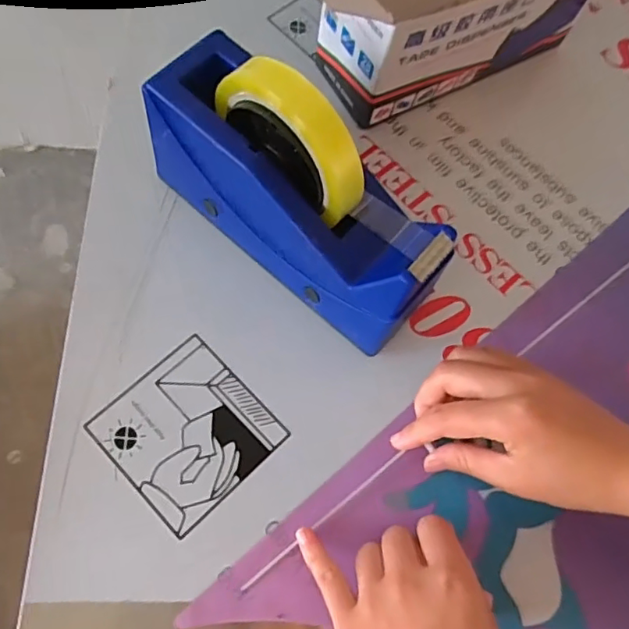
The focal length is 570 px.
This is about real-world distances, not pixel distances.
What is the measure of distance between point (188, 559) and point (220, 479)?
0.159 feet

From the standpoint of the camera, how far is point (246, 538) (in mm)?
341

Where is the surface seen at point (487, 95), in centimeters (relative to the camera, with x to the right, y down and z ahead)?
(14.4, -18.3, 47.2)

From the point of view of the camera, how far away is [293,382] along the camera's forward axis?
1.224ft

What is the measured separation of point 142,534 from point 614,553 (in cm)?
29.0

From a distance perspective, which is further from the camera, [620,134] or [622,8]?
[622,8]

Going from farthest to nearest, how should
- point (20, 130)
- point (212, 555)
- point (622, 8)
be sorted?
point (20, 130), point (622, 8), point (212, 555)

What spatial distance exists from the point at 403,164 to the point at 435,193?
35mm

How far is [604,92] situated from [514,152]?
11.3cm

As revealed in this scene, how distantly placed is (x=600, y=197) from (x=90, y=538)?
0.438 m

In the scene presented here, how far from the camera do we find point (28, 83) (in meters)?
0.810

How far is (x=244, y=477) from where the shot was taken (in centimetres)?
35.3

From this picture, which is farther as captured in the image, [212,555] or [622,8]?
[622,8]

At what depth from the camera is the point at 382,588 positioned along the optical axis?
0.285m

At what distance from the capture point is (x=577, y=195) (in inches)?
17.63

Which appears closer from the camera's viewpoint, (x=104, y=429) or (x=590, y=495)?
(x=590, y=495)

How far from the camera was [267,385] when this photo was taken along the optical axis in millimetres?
372

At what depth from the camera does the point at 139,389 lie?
1.191 feet

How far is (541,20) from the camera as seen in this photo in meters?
0.447

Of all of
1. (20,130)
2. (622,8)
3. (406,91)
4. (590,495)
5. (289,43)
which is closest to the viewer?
(590,495)

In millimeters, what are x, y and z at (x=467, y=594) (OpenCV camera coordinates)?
(73, 133, 269)

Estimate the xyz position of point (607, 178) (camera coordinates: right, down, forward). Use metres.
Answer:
(0.237, -0.110, 0.458)

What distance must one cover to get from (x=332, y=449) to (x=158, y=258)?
0.574 ft
